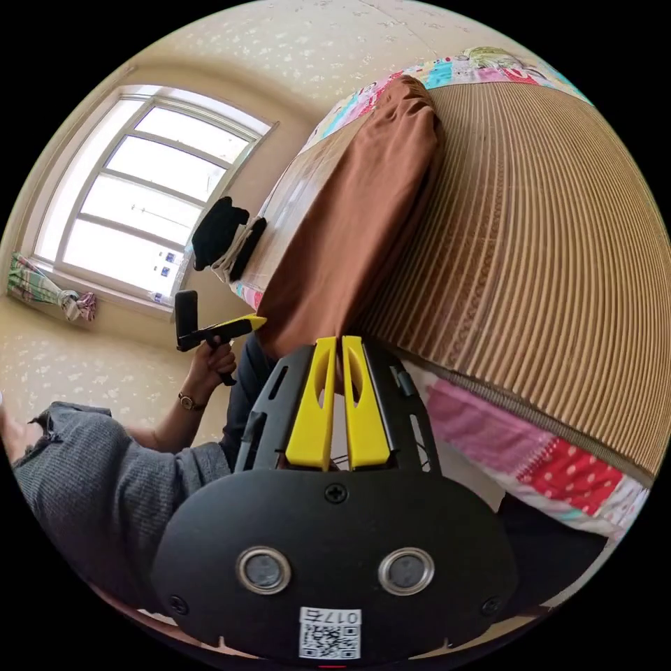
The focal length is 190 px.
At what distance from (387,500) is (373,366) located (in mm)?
61

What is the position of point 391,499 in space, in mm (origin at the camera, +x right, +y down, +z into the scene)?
(15, 42, 42)

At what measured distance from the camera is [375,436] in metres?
0.065

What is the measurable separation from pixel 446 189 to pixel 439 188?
0.014 m

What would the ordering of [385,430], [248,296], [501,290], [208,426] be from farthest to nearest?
[208,426] → [248,296] → [501,290] → [385,430]

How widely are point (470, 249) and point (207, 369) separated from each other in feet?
1.502

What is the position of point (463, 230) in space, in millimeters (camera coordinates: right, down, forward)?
(143, -126, 170)

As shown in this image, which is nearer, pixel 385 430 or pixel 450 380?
pixel 385 430

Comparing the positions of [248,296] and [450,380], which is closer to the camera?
[450,380]

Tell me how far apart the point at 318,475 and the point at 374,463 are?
21 millimetres

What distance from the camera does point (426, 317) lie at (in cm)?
18.7

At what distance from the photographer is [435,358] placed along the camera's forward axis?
0.170 metres

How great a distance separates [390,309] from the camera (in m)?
0.222

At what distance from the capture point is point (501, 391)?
11.9 cm

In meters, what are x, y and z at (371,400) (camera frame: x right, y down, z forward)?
(0.015, 0.024, 0.079)

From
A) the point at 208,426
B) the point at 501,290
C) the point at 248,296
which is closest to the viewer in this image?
the point at 501,290

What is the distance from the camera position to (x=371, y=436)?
0.215 feet

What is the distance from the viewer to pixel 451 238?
18.0cm

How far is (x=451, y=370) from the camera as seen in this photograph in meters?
0.156

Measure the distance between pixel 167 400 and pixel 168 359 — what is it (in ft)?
1.788

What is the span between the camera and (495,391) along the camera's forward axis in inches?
4.86

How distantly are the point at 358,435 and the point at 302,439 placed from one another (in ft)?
0.066

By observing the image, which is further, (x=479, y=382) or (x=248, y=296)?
(x=248, y=296)
